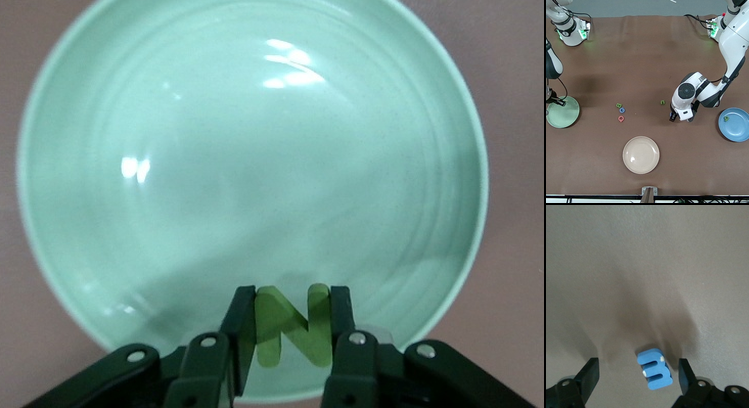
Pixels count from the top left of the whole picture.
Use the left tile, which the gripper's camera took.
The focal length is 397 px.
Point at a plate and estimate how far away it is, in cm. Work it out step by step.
Position in the image: (244, 121)
Edges: (18, 155), (485, 145)
Span in pixels = sqrt((485 - 18)**2 + (155 - 145)**2) = 467 px
Actual span ~ 19.5 cm
Distance = focal length * actual span / span in pixels = 397 * 19.5 / 467 = 16.6 cm
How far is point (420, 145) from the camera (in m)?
0.181
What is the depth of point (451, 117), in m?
0.168
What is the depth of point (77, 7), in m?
0.176
